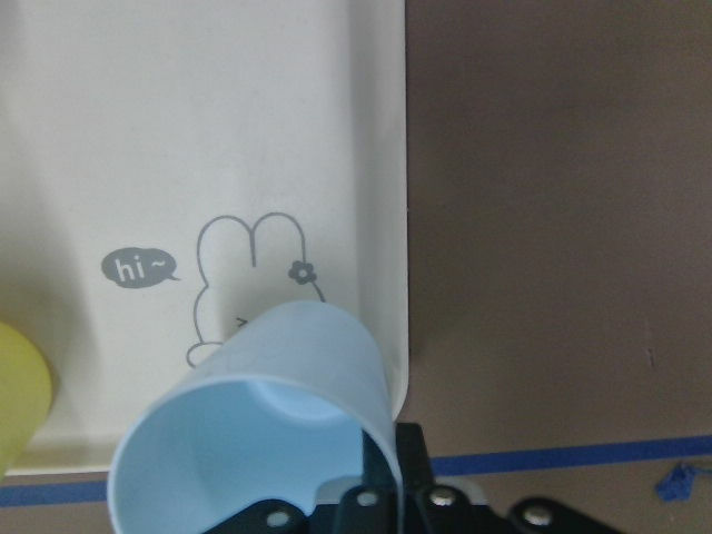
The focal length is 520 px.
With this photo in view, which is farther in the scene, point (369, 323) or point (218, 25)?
point (369, 323)

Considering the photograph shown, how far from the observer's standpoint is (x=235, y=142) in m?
0.193

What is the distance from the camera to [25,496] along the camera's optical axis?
223 mm

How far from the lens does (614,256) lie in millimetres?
212

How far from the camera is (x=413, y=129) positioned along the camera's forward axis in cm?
19.7

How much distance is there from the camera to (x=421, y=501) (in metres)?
0.113

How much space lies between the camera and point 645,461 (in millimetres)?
234

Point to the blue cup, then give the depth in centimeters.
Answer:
[261,429], 19.1 centimeters

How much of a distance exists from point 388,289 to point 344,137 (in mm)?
62

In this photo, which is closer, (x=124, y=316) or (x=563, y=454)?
(x=124, y=316)

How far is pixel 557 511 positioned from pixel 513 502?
0.145 meters

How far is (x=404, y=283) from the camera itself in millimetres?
203

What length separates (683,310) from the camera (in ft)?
0.717

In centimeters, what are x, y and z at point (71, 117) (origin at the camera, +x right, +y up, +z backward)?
(-10.5, 5.5, -18.8)

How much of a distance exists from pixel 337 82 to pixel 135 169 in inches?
3.23

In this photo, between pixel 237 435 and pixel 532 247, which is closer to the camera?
pixel 237 435

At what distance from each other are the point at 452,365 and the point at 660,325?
90 millimetres

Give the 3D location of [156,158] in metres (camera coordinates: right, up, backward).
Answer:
(-0.076, 0.041, -0.193)
